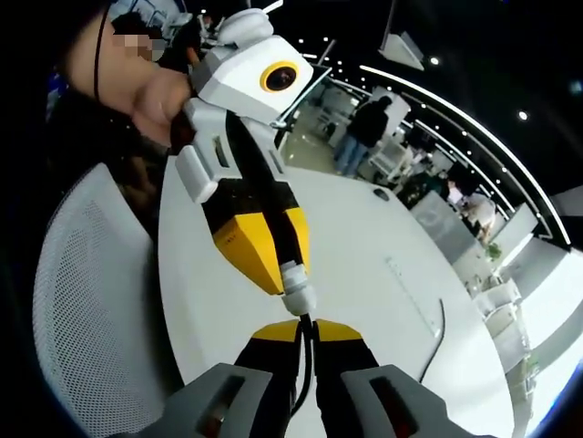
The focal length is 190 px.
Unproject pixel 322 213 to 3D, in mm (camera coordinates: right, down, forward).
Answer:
(67, -39, 575)

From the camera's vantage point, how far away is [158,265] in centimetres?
25.5

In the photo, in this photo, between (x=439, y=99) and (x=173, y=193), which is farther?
(x=439, y=99)

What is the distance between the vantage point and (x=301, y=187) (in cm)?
63.3

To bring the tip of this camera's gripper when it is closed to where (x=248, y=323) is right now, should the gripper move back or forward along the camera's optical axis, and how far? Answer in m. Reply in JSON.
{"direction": "forward", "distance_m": 0.140}

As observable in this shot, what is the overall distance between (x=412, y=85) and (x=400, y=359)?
16.245ft

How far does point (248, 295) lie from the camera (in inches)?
11.83

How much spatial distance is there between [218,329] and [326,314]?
19.9 centimetres

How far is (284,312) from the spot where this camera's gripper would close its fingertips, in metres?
0.20

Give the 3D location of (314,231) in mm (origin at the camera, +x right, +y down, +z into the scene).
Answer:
(37, 11, 500)

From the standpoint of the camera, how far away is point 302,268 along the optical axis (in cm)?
11.2

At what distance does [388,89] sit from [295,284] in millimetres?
5780

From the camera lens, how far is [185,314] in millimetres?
227

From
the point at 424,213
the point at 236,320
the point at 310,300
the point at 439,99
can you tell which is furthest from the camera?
the point at 439,99

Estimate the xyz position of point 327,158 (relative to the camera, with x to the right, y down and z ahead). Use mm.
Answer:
(501, -1276, 3408)

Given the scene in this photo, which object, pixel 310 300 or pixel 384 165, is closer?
pixel 310 300

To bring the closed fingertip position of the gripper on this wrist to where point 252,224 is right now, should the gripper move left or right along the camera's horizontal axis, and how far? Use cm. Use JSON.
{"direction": "left", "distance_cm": 2.9}

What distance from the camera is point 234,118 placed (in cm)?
12.6

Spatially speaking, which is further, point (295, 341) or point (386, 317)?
point (386, 317)

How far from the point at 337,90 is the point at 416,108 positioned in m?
2.27

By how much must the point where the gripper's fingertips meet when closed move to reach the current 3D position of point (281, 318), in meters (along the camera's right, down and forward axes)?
(-0.035, 0.091, 0.172)

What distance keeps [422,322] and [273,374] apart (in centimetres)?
56.0

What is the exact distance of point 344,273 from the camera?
438 mm

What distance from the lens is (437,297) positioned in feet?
1.80

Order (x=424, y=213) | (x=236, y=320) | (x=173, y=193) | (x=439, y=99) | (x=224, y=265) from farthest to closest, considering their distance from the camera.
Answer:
(x=439, y=99) → (x=424, y=213) → (x=173, y=193) → (x=224, y=265) → (x=236, y=320)

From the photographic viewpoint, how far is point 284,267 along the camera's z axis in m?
0.11

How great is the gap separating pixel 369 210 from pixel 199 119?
752mm
